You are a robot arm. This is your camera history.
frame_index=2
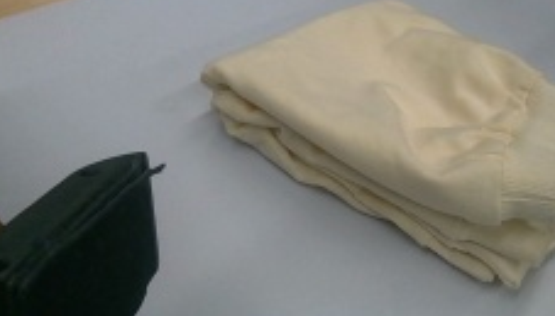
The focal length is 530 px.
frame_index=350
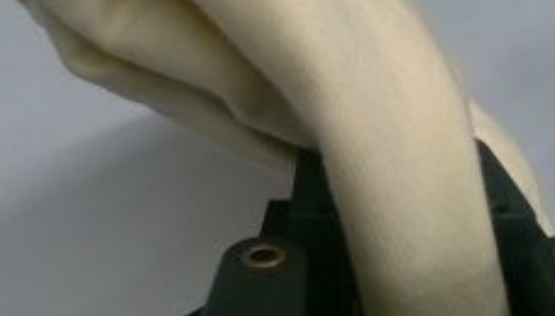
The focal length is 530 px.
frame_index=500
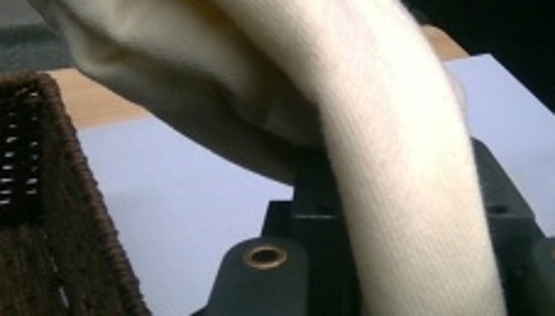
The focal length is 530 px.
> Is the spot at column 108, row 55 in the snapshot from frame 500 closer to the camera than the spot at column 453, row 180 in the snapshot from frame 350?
no
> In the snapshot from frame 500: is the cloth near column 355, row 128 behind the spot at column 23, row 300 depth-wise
no
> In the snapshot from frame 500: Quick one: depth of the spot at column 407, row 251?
~6.8 cm
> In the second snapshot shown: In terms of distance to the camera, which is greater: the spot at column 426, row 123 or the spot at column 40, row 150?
the spot at column 40, row 150
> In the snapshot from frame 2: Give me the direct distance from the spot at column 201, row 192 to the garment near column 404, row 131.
~10.8 cm
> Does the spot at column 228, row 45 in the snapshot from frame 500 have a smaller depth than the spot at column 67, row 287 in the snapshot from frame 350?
yes
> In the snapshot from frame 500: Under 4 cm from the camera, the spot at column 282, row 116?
no
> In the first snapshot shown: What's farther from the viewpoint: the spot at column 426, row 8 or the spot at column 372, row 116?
the spot at column 426, row 8
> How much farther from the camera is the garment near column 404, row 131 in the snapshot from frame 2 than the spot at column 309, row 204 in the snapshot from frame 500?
17.4 cm
